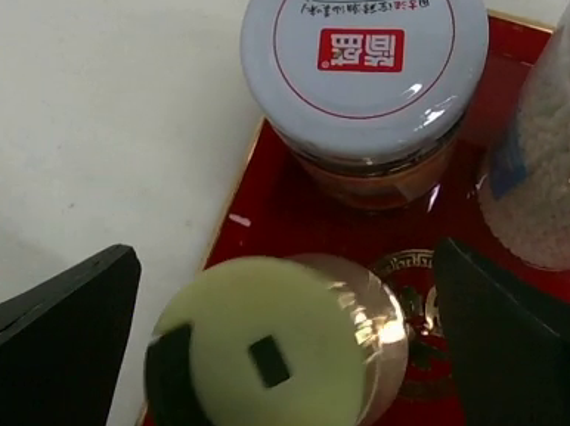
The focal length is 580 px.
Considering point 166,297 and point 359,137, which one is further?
point 166,297

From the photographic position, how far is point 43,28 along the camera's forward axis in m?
0.272

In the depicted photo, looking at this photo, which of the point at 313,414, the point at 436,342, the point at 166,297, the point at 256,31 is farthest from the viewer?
the point at 166,297

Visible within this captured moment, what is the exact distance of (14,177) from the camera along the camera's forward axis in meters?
0.262

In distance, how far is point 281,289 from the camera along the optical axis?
12.1 centimetres

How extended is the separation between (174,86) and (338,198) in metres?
0.094

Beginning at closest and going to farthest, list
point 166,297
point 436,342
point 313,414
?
point 313,414 → point 436,342 → point 166,297

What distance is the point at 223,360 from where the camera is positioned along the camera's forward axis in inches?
4.78

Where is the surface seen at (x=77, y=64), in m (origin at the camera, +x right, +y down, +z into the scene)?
(-0.095, -0.069, 0.265)

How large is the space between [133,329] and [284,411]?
13.8 cm

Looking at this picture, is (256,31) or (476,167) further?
(476,167)

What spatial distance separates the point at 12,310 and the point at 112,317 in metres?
0.034

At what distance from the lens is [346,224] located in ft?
0.753

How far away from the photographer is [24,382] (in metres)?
0.093

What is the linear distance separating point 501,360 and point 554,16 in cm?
18.1

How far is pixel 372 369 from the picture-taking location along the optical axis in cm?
12.1

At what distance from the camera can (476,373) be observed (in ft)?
0.378

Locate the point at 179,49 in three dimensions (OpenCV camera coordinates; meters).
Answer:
(-0.047, -0.073, 0.257)

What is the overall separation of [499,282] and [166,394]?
0.233 feet

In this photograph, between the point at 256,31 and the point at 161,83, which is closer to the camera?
the point at 256,31

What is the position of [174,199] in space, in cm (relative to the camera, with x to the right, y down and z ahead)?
(-4.6, -0.6, 24.6)

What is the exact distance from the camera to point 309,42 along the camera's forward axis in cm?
14.1
